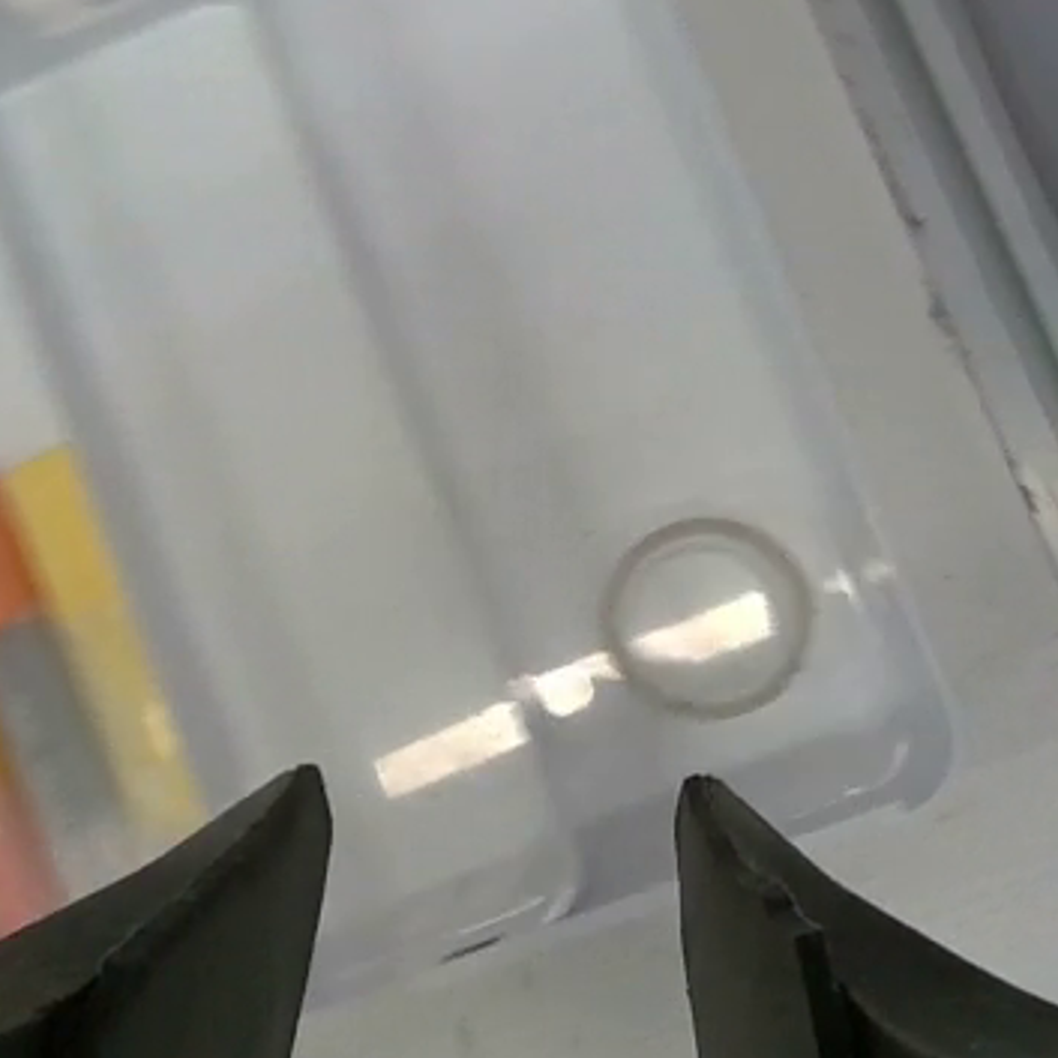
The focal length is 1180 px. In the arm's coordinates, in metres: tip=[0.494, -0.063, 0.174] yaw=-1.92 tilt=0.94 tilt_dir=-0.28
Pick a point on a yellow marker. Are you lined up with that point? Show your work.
Yellow marker: pixel (52, 511)
Where the gripper would land if lowered straight down: (582, 767)
Gap right in the image: about -0.136 m
Gap up in the image: about 0.064 m
Image right, in the arm's axes = (cos(yaw), sin(yaw)) = (cos(-1.92), sin(-1.92)) = (-0.342, -0.940)
Image up, in the arm's axes = (-sin(yaw), cos(yaw)) = (0.940, -0.342)
Move = gap right * image right + gap up * image up = -0.136 * (-0.342, -0.940) + 0.064 * (0.940, -0.342) = (0.107, 0.106) m
Goal = tip + move = (0.494, -0.063) + (0.107, 0.106) = (0.601, 0.043) m
Length of the move = sqrt(0.107^2 + 0.106^2) = 0.151 m
Lined up (within 0.02 m)? 0.151 >= 0.02, so no
